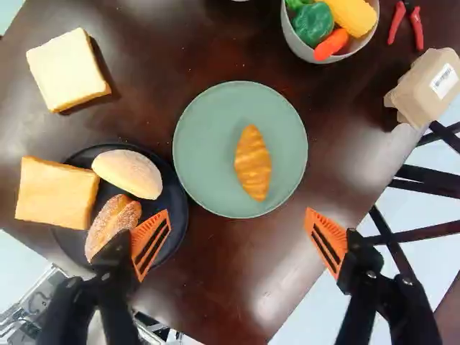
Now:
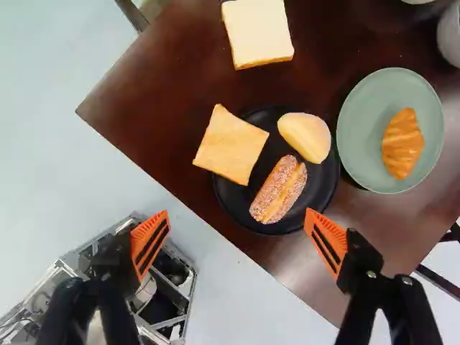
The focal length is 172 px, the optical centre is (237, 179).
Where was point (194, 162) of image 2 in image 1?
[17, 217]
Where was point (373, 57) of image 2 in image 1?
[209, 73]
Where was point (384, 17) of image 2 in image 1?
[216, 24]
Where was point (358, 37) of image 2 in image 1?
[187, 53]
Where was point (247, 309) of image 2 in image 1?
hidden
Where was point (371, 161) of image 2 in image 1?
[225, 185]
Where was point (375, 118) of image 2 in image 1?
[218, 139]
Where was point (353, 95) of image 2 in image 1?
[188, 118]
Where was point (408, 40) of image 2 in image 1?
[250, 44]
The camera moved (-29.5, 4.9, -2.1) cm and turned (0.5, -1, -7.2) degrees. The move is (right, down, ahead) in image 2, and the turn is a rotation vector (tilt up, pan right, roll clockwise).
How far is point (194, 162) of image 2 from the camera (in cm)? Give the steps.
In image 1: (17, 217)
Lens distortion: too large to triangulate
Depth by eye ≈ 30.0 cm
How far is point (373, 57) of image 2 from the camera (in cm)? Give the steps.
In image 1: (209, 73)
Lens distortion: too large to triangulate
Depth by eye ≈ 33.5 cm
